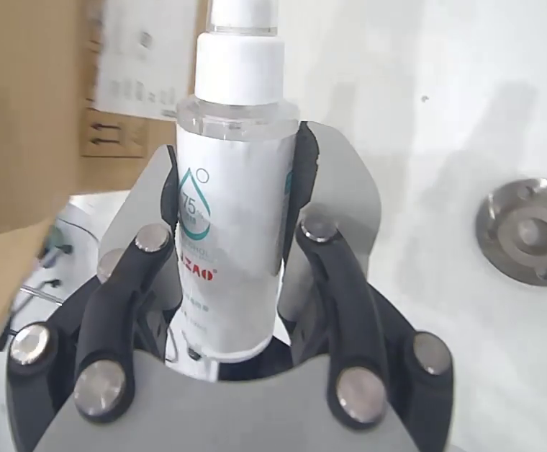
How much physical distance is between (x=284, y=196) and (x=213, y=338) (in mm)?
61

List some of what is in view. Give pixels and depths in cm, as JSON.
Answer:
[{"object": "spray bottle", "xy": [238, 73], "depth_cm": 8.7}]

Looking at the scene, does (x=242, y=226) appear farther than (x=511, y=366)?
No

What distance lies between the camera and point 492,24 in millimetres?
179

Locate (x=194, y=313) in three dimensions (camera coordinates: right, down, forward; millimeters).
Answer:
(-29, 31, 129)

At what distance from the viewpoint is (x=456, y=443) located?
0.23 metres

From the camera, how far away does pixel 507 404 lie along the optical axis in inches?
8.32

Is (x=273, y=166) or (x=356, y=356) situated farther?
(x=273, y=166)

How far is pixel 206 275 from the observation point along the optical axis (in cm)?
11.6

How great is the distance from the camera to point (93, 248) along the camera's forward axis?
1952 mm

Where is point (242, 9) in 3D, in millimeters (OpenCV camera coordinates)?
(-8, -57, 83)

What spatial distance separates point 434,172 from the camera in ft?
0.70

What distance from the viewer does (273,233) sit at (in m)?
0.11

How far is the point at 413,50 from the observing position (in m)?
0.21

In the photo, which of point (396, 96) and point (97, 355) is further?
point (396, 96)

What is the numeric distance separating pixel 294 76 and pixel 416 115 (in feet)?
0.34

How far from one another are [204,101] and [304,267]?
5.3cm
